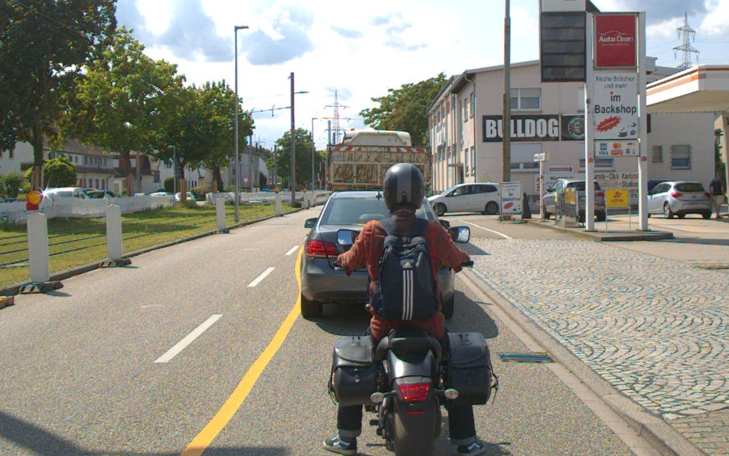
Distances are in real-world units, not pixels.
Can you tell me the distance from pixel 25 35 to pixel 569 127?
2822 centimetres

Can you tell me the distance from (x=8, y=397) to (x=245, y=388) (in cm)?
179

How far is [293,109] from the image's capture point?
6977 cm

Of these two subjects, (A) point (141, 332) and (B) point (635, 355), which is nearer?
(B) point (635, 355)

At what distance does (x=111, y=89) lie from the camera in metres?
55.2

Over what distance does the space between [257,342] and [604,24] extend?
1912 cm

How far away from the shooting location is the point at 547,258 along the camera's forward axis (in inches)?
713

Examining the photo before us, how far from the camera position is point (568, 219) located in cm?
2823

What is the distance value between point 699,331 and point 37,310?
841 cm

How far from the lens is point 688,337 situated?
876 cm

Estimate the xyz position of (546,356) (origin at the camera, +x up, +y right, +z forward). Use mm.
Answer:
(-1165, 1738, 8535)

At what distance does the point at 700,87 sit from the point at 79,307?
73.2ft

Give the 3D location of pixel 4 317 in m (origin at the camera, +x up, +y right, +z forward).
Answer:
(-1.08, -4.55, 11.50)

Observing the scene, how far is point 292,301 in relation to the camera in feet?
40.0

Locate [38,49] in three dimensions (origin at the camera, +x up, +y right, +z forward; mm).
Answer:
(7229, -13857, 38178)

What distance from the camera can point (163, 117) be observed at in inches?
2353

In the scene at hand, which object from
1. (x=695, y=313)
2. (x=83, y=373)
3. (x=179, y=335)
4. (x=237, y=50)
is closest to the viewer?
(x=83, y=373)

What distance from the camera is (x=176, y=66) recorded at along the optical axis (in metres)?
61.0

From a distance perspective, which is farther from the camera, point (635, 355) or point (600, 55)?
point (600, 55)

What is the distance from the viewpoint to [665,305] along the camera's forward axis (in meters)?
10.7

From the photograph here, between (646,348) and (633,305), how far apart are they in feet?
8.92

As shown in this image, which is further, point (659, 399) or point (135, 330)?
point (135, 330)

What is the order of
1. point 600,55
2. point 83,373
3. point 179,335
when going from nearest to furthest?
point 83,373 < point 179,335 < point 600,55
